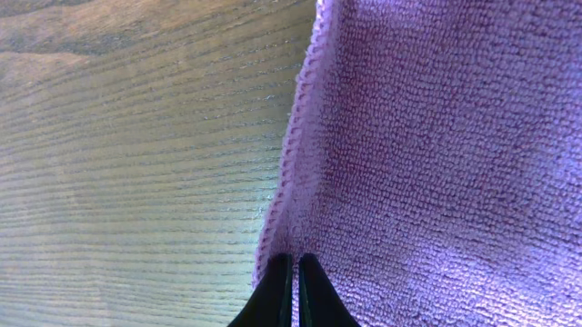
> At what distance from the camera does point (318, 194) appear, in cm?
9.9 cm from the camera.
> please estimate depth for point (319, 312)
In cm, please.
I'd say 5.9 cm.
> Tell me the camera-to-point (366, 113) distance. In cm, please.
That's 9.0 cm.
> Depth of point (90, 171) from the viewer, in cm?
Its depth is about 13.2 cm.
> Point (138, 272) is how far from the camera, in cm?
Maybe 13.6 cm.
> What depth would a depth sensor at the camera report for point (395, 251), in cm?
Around 9.5 cm.
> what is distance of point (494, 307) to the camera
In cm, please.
About 8.9 cm from the camera.
